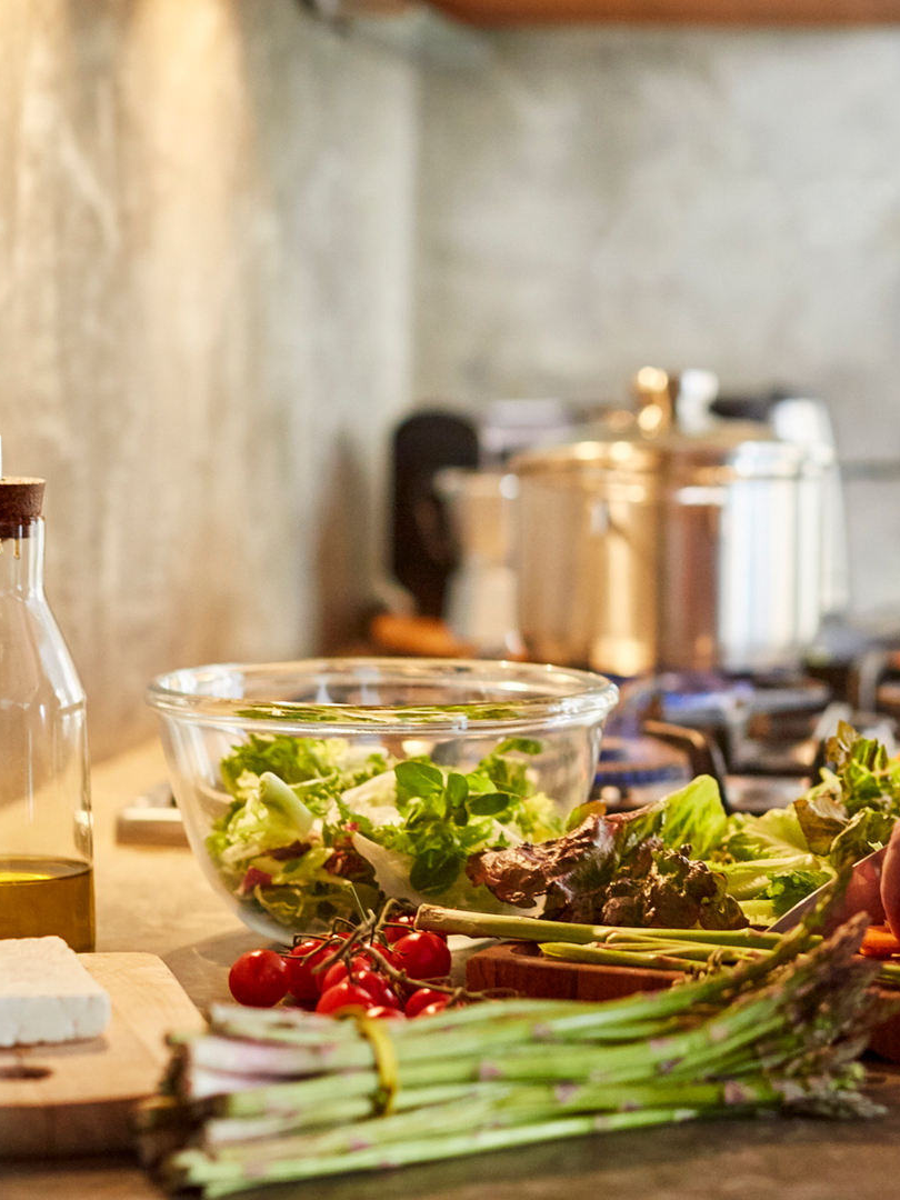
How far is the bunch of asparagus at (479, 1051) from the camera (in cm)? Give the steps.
Endpoints: (180, 1099), (881, 1013)
Real size ≈ 27.9 cm
Size in the image = sqrt((881 - 180)^2 + (1099 - 1013)^2) = 706 px
Focal length ≈ 1870 px
Depth = focal length * real size / size in the image = 1870 * 27.9 / 706 = 73.9 cm
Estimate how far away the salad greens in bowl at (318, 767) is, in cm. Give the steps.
Endpoints: (158, 723), (616, 699)
Real size ≈ 25.6 cm
Size in the image = sqrt((616 - 158)^2 + (723 - 699)^2) = 459 px
Depth = focal length * real size / size in the image = 1870 * 25.6 / 459 = 104.3 cm
